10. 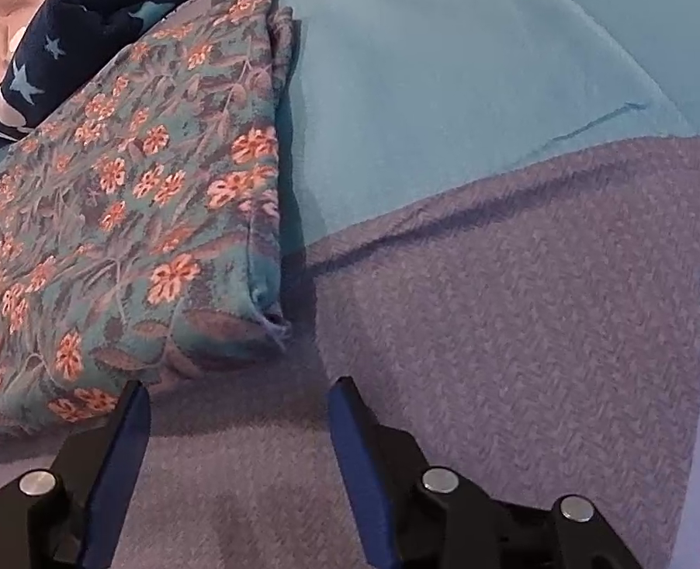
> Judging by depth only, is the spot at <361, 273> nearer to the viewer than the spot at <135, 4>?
yep
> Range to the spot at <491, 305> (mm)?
122
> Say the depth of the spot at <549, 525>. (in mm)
73
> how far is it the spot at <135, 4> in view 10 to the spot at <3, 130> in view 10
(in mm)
269
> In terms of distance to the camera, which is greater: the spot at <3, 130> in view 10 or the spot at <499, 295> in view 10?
spot at <3, 130> in view 10
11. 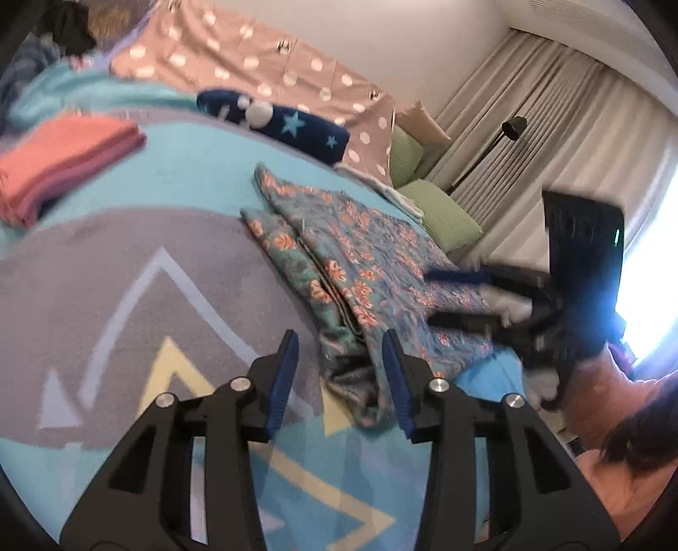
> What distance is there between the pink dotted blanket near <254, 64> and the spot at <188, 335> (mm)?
1186
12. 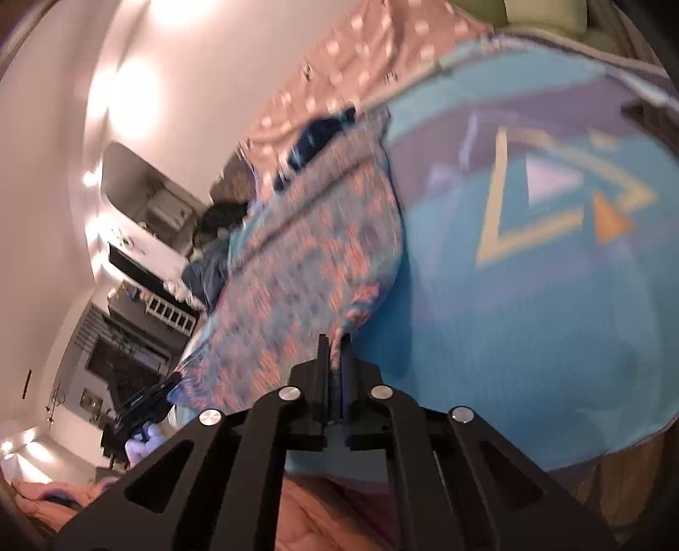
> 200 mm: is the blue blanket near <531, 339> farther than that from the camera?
nope
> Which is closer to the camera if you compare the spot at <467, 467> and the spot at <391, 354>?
spot at <467, 467>
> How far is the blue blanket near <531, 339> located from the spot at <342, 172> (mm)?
363
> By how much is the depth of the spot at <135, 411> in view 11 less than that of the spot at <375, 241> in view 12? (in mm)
141
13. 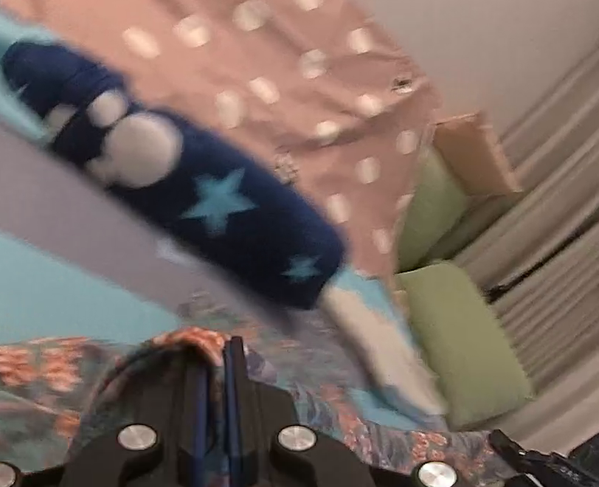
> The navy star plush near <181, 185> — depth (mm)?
364
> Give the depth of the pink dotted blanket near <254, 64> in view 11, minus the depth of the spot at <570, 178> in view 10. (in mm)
688
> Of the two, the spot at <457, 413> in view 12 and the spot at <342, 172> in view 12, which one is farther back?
spot at <342, 172> in view 12
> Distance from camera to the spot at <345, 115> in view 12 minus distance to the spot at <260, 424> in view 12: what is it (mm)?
575
